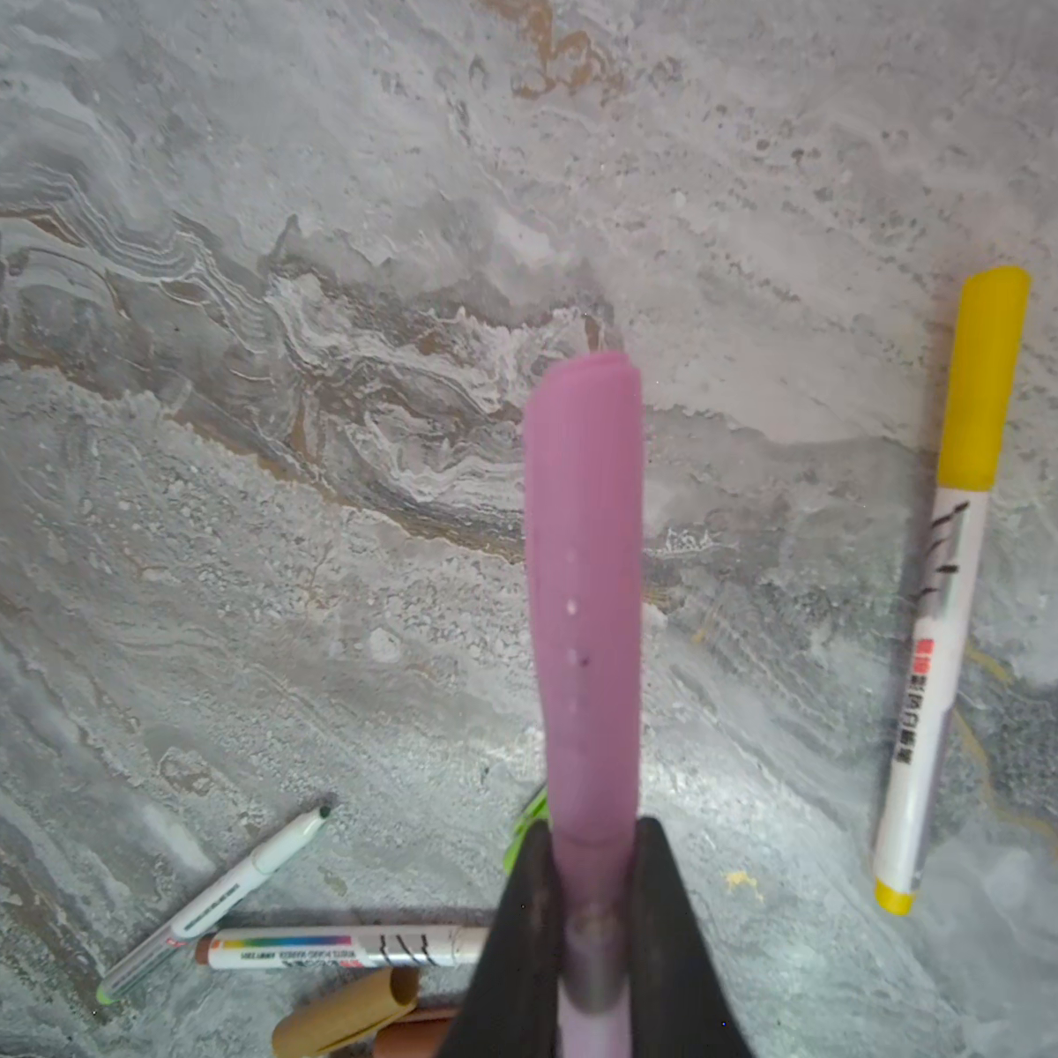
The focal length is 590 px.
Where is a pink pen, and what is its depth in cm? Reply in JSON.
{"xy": [586, 402], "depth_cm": 6.3}
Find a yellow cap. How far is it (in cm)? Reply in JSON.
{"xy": [992, 299], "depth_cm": 11.9}
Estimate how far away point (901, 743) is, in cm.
14.0
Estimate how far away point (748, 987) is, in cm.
16.9
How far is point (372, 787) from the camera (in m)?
0.19
